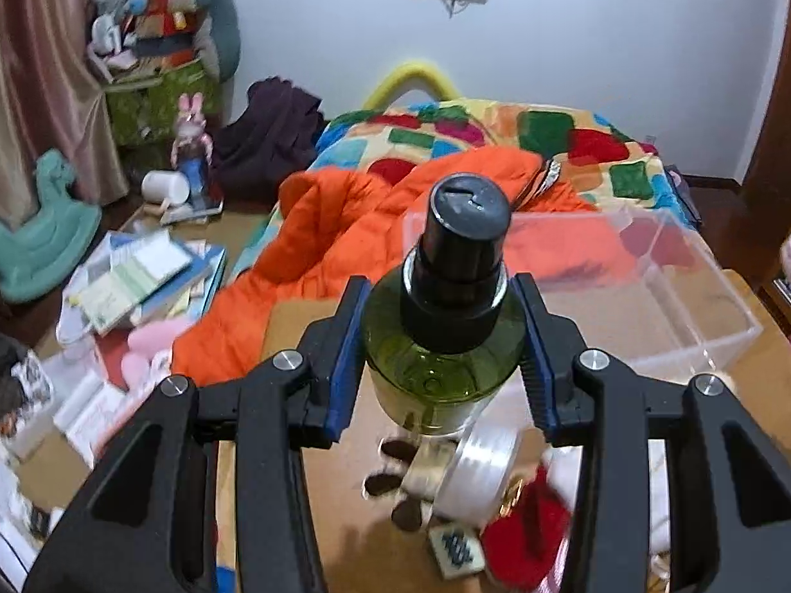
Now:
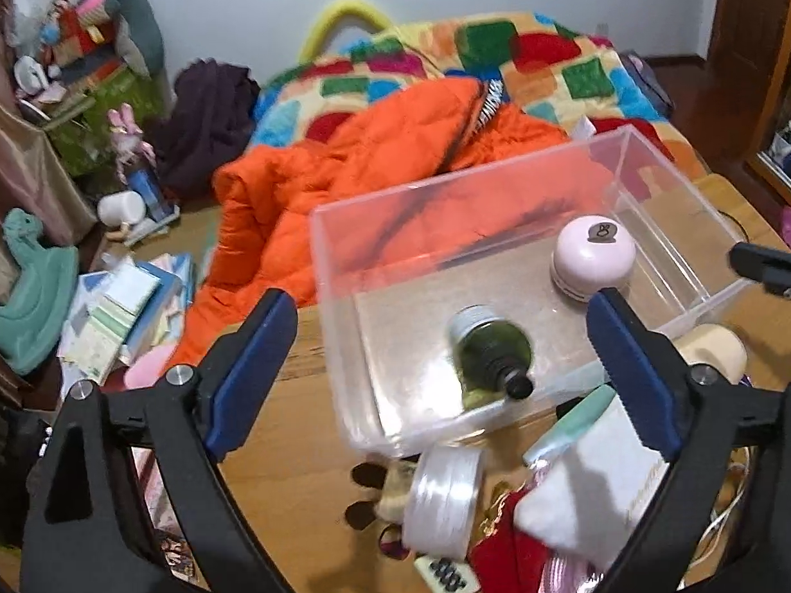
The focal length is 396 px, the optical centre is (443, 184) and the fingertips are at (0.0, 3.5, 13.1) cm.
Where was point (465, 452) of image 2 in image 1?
[507, 428]
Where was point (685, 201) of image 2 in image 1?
[709, 283]
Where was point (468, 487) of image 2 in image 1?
[505, 458]
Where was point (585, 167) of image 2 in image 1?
[625, 237]
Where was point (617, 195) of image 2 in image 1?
[648, 268]
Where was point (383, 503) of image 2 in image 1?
[409, 473]
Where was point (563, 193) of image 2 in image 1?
[603, 257]
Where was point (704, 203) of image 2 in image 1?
[727, 287]
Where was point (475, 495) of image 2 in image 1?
[506, 470]
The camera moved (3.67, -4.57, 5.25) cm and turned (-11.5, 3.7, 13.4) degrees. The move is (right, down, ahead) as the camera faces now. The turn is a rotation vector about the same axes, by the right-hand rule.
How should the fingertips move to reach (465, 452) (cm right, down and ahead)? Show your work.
Same point in image 1: (507, 428)
Lens distortion: too large to triangulate
Depth ≈ 15.6 cm
Right of the camera ≈ 1.1 cm
Down from the camera ≈ 12.7 cm
Offset = (right, down, depth) - fingertips = (1.1, 12.7, 15.6) - (0.0, 3.5, 13.1) = (1.1, 9.2, 2.5) cm
If I closed now, would that point be between the fingertips? no
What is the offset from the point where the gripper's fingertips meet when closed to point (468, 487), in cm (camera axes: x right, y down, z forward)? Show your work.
Same point in image 1: (505, 458)
Lens distortion: too large to triangulate
Depth ≈ 13.6 cm
Right of the camera ≈ 1.1 cm
Down from the camera ≈ 13.3 cm
Offset = (right, down, depth) - fingertips = (1.1, 13.3, 13.6) - (0.0, 3.5, 13.1) = (1.1, 9.8, 0.5) cm
If I closed now, would that point be between the fingertips? no
